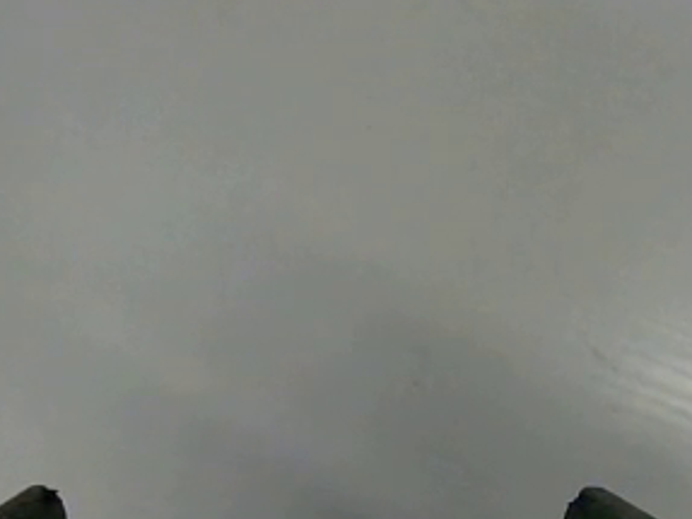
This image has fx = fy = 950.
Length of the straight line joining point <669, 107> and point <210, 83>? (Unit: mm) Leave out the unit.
158

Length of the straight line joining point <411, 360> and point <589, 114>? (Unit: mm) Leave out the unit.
96

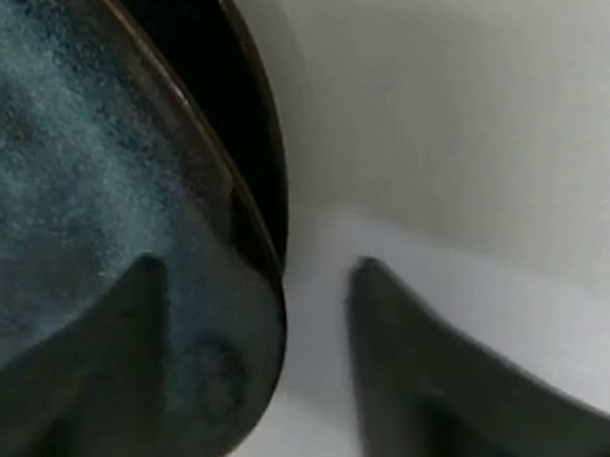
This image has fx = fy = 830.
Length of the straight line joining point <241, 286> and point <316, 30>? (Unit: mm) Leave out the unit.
49

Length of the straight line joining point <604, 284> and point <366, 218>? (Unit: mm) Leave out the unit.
46

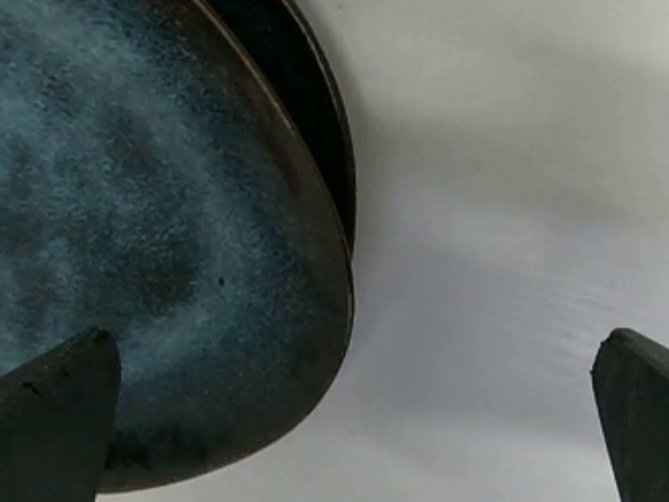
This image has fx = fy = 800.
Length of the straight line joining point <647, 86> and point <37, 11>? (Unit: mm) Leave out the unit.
143

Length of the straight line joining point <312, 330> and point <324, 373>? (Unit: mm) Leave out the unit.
10

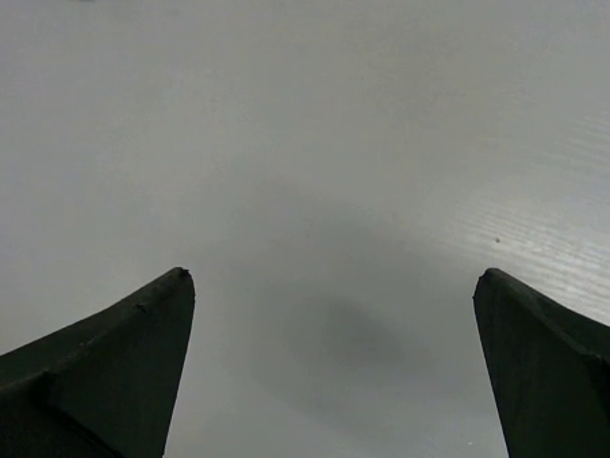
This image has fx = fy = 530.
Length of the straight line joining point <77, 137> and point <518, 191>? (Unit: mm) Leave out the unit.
323

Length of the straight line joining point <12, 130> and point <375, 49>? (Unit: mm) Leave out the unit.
298

